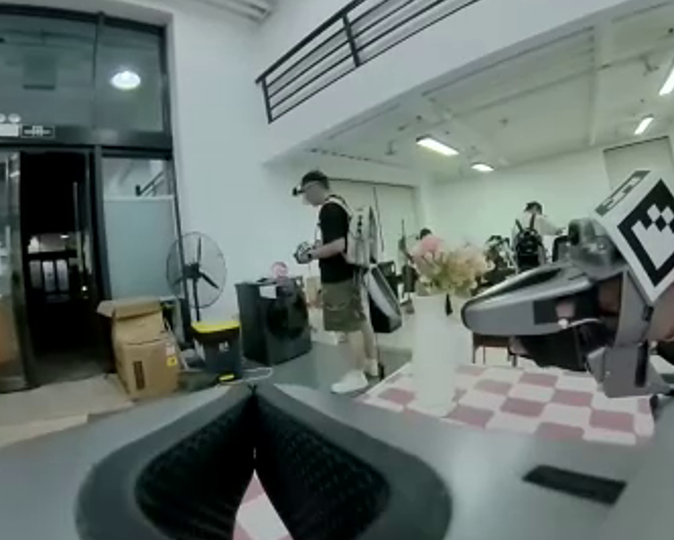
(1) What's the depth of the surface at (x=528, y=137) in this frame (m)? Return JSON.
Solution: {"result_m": 4.937}
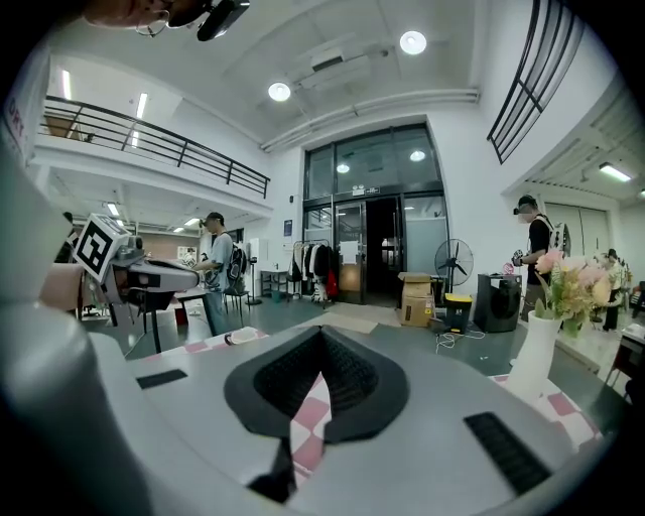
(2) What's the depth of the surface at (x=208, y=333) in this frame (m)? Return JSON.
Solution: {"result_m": 1.790}
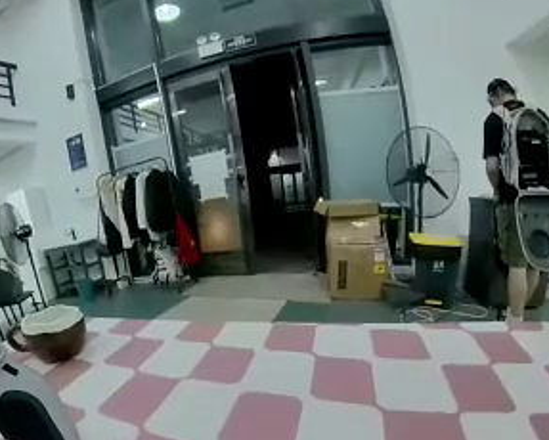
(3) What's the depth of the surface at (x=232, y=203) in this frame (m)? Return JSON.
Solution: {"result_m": 3.489}
